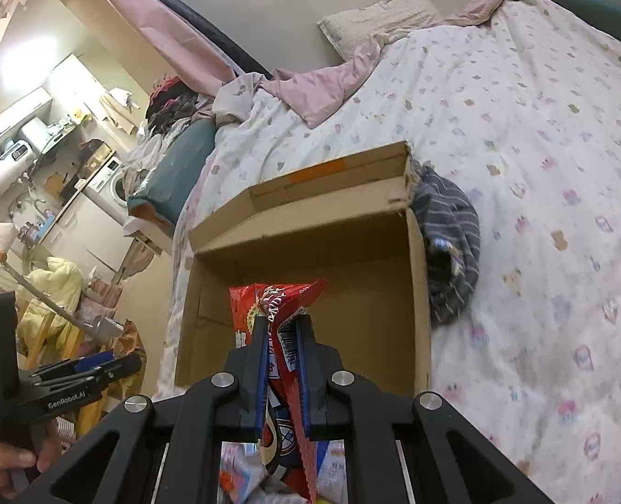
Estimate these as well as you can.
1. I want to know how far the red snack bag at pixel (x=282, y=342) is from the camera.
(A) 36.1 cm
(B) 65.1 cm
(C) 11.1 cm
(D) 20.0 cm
(C) 11.1 cm
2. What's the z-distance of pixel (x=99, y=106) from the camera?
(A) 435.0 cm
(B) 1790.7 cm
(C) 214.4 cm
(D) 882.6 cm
(C) 214.4 cm
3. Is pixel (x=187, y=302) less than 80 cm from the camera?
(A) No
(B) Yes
(B) Yes
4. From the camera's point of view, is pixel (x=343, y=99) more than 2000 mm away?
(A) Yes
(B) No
(B) No
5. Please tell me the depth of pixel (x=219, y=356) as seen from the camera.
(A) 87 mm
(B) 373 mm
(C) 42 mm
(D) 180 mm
(B) 373 mm
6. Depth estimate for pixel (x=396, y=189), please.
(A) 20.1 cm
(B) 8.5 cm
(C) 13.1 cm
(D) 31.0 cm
(D) 31.0 cm
